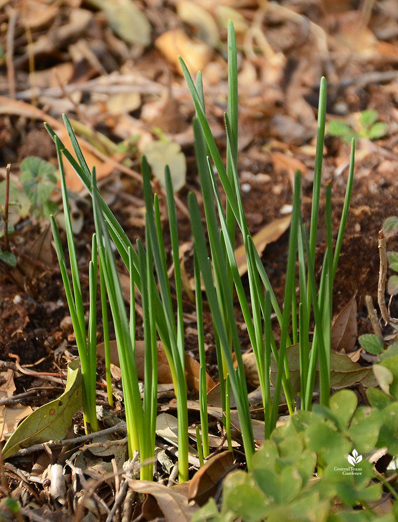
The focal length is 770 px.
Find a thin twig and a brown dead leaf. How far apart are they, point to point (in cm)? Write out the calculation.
Thin twig: pixel (71, 440), depth: about 33.5 cm
Brown dead leaf: pixel (161, 365), depth: about 37.5 cm
Difference across the image: about 4.6 cm
Depth difference = 37.5 - 33.5 = 4.0 cm
Distance = sqrt(difference across the image^2 + depth difference^2) = sqrt(4.6^2 + 4.0^2) = 6.1 cm
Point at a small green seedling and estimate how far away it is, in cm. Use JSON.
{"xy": [39, 185], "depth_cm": 43.2}
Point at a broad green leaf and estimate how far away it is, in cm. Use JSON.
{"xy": [169, 158], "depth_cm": 51.2}
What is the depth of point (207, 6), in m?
0.694
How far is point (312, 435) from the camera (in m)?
0.285
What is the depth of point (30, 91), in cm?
61.3
